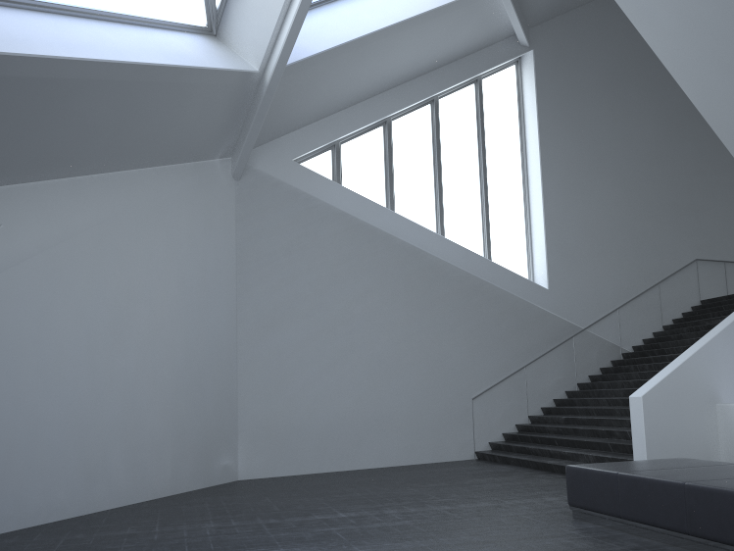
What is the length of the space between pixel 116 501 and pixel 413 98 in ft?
34.6

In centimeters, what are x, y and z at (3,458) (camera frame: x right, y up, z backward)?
(-427, -215, -1050)

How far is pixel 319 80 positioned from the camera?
54.4 feet

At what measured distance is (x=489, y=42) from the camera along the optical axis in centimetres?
2004

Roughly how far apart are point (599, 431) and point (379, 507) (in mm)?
5705

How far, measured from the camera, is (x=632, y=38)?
22.6 m

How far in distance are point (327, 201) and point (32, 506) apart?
28.2ft

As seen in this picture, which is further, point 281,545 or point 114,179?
point 114,179

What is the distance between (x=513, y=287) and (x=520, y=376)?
2.01 m

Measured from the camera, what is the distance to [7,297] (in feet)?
35.3

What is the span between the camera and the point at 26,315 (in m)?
11.0

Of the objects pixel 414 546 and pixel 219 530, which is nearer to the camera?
pixel 414 546

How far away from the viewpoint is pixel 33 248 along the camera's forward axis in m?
11.3

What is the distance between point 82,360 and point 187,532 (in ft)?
11.1

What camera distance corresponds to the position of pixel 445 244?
740 inches

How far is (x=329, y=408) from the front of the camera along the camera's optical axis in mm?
16963

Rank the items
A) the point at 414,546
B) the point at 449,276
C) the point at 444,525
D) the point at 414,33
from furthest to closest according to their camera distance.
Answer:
the point at 449,276, the point at 414,33, the point at 444,525, the point at 414,546

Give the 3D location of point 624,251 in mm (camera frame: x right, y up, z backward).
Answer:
(6442, 600, -21403)

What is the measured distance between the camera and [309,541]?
28.7 ft

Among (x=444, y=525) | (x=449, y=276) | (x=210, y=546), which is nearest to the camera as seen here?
(x=210, y=546)

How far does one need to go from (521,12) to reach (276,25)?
7708mm

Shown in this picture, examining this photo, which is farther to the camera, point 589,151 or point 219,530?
point 589,151

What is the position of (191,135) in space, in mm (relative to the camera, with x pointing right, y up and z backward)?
(-2896, 2314, -14543)
